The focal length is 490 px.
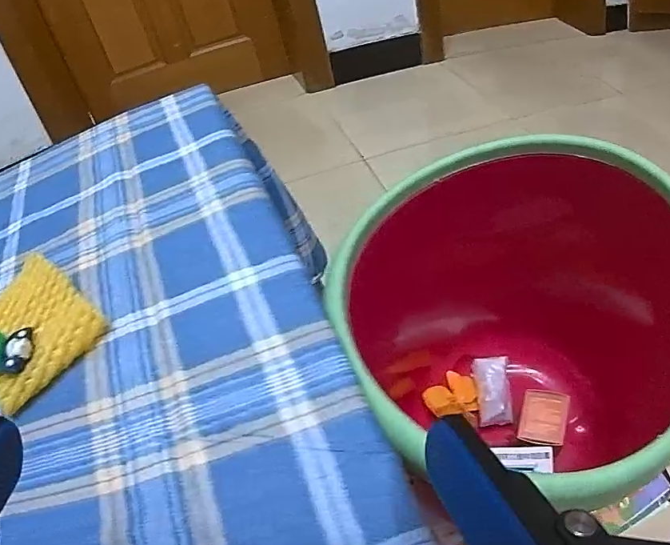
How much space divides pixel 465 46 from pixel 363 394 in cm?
187.1

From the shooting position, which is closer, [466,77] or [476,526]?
[476,526]

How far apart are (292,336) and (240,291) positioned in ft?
0.134

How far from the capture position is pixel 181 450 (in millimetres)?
185

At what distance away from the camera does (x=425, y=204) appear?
0.342 m

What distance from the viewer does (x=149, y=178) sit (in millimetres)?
330

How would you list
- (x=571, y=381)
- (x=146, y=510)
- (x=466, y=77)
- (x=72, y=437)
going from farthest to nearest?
(x=466, y=77), (x=571, y=381), (x=72, y=437), (x=146, y=510)

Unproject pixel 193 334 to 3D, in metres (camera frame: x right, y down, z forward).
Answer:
(-0.067, 0.030, 0.226)

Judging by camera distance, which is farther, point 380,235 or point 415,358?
point 415,358

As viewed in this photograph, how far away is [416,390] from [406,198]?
20.2cm

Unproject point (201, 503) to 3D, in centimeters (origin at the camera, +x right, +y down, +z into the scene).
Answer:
(-4.8, 8.9, 16.8)

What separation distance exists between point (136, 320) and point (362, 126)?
1.286m

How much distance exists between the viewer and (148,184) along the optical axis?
0.324 metres

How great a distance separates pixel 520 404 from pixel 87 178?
0.433 meters

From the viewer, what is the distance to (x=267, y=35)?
1633 mm

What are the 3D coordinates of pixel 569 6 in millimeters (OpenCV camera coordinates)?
(1134, -1166, 1807)

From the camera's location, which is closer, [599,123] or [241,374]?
[241,374]

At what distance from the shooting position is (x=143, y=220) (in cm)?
29.6

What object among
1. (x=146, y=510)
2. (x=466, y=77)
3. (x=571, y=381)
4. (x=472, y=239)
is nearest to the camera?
(x=146, y=510)

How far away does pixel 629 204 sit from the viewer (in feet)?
0.957

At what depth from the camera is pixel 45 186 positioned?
0.354 metres

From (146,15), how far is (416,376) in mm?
1567

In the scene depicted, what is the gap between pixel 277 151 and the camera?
1.387m
